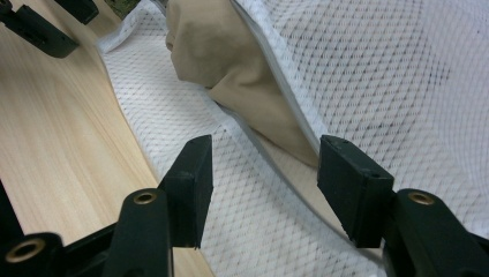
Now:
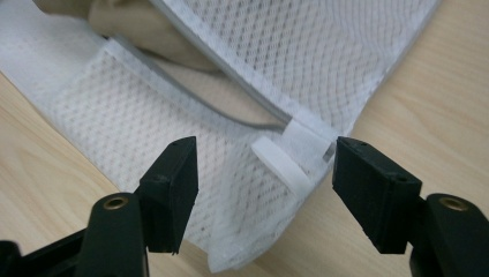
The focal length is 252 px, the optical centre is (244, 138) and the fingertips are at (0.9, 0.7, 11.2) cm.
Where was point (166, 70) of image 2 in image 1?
[271, 155]
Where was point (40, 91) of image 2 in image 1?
[154, 146]
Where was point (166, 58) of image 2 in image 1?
[274, 143]
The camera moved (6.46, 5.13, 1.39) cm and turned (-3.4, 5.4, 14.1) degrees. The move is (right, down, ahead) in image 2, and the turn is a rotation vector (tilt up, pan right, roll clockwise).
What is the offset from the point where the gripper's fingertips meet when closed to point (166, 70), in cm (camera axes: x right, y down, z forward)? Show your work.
Same point in image 1: (271, 155)
Lens distortion: small
Without the rotation = (271, 155) rotated by (3.4, -5.4, -14.1) degrees = (249, 136)
Disparity in x = 249 - 166 = 83 px
Pixels from centre = 249 - 244 = 5 px
Depth = (focal length × move right - pixels from centre × move ahead) / disparity = (252 × 6.46 - 5 × 1.39) / 83 = (1627.92 - 6.95) / 83 = 1620.97 / 83 = 19.5 cm
Right of the camera = (x - centre x) × depth / focal length = (166 - 244) × 19.5 / 252 = -6.0 cm
Down from the camera = (y - centre y) × depth / focal length = (70 - 138) × 19.5 / 252 = -5.3 cm
Offset = (right, down, depth) - fingertips = (-6.0, -5.3, 19.5) - (0.9, 0.7, 11.2) = (-6.9, -6.0, 8.3) cm
If I closed now, would that point be between the fingertips? no
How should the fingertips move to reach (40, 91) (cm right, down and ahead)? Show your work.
Same point in image 1: (154, 146)
Lens distortion: small
Without the rotation = (154, 146) rotated by (3.4, -5.4, -14.1) degrees = (130, 157)
Disparity in x = 130 - 40 = 90 px
Pixels from centre = 130 - 244 = -114 px
Depth = (focal length × move right - pixels from centre × move ahead) / disparity = (252 × 6.46 - (-114) × 1.39) / 90 = (1627.92 - (-158.46)) / 90 = 1786.38 / 90 = 19.8 cm
Right of the camera ≈ -16.2 cm
Down from the camera ≈ -3.7 cm
Offset = (right, down, depth) - fingertips = (-16.2, -3.7, 19.8) - (0.9, 0.7, 11.2) = (-17.1, -4.4, 8.6) cm
If I closed now, would that point be between the fingertips? no
